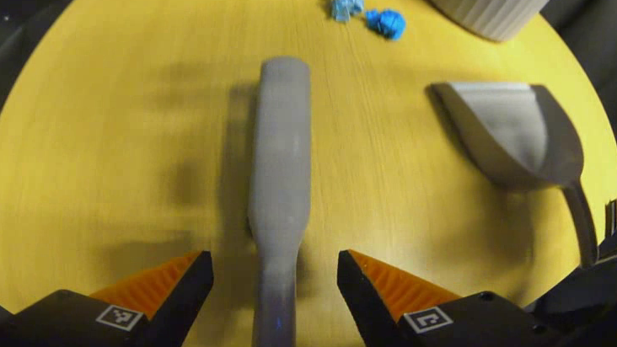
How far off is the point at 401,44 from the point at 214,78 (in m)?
0.222

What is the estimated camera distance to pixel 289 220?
5.39 inches

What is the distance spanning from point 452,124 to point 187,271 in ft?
0.883

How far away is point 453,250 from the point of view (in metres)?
0.208

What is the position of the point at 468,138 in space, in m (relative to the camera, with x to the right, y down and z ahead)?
(0.153, -0.031, 0.224)

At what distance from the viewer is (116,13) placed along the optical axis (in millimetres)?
239

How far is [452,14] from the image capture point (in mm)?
303

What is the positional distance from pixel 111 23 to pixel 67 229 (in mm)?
303

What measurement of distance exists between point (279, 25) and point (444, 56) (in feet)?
0.691

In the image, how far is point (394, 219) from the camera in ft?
0.694

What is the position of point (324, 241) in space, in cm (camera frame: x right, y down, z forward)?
(1.3, 5.9, 19.9)

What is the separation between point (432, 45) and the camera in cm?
28.4

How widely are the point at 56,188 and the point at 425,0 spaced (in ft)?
1.860

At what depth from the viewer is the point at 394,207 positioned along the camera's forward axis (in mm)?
214

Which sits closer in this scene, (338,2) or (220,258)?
(220,258)

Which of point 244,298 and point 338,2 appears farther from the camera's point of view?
point 338,2

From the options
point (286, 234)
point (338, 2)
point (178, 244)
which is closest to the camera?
point (286, 234)

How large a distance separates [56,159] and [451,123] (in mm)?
404

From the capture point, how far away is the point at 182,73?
22.4 cm

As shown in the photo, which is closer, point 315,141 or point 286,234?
point 286,234

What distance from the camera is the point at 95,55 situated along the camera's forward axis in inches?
8.58

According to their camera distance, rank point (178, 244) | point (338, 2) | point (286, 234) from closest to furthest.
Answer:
point (286, 234) < point (178, 244) < point (338, 2)

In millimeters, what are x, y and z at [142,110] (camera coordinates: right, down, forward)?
(-152, -61, 207)
